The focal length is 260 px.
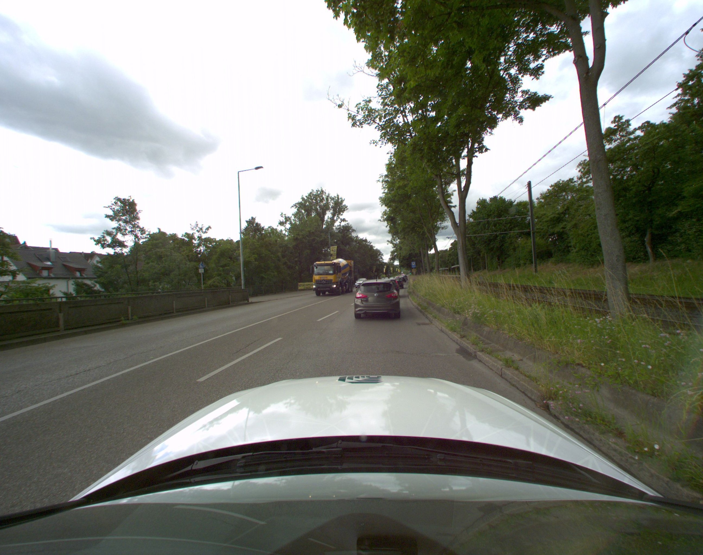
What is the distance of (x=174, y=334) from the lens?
310 inches

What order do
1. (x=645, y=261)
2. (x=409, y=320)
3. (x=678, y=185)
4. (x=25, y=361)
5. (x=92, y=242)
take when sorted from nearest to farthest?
(x=25, y=361) < (x=409, y=320) < (x=678, y=185) < (x=645, y=261) < (x=92, y=242)

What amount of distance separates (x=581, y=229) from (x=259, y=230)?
36811mm

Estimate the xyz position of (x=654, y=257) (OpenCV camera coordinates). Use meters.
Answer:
(19.16, -1.20, 16.94)

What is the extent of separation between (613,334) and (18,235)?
22.1m

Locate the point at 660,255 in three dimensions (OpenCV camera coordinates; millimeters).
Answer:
(19746, -1305, 17058)

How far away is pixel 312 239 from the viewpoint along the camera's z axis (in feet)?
145

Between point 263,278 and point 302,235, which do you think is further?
point 302,235

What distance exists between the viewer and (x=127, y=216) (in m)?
20.2

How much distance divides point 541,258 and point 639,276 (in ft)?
67.1

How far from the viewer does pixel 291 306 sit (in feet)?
51.5

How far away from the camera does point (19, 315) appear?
22.7ft

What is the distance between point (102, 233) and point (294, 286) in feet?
78.0

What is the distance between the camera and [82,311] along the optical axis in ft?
27.7

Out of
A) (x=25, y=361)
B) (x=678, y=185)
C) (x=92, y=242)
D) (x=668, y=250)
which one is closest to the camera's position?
(x=25, y=361)

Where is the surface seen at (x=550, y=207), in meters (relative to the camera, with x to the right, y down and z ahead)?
(24.09, -8.39, 32.60)

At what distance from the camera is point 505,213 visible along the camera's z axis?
41.9 metres

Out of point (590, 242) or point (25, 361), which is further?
point (590, 242)

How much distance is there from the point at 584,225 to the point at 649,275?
9697 millimetres

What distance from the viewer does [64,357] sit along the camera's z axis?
557cm

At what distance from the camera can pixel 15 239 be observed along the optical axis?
1283 centimetres

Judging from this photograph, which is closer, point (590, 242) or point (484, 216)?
point (590, 242)

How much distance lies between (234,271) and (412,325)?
98.3 feet
